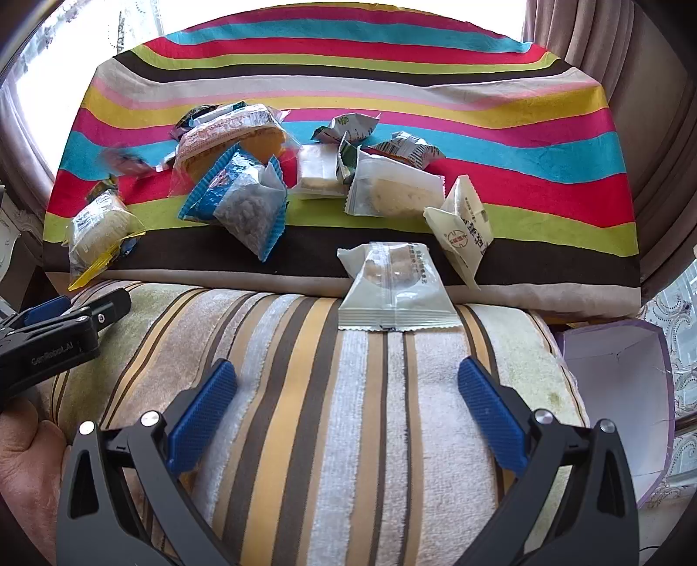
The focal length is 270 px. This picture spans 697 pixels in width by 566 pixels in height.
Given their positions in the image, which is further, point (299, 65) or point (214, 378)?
point (299, 65)

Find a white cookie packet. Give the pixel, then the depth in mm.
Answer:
[392, 288], 140 mm

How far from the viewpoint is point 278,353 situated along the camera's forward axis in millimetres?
116

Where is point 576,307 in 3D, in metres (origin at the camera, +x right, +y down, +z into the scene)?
(0.207, 0.019, 0.176)

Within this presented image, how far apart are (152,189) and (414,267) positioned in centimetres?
28.3

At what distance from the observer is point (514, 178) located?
246 mm

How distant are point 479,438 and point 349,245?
147 millimetres

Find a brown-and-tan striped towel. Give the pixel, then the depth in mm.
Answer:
(330, 414), 93 mm

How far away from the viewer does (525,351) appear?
12.5cm

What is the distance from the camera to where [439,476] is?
0.072 metres

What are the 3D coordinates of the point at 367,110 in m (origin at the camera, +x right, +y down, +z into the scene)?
(0.025, -0.232, 0.298)

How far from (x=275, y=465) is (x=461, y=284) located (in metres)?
0.157

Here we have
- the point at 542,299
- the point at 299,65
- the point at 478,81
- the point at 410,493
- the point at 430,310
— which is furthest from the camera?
the point at 299,65

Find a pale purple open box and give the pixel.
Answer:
[617, 391]

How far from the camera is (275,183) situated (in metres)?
0.172

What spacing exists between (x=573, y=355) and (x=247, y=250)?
28.3 centimetres

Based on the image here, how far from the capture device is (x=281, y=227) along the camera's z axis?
0.571 ft

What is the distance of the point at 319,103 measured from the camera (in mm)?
307

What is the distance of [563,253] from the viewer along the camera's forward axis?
0.197 metres

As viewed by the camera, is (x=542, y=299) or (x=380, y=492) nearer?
(x=380, y=492)
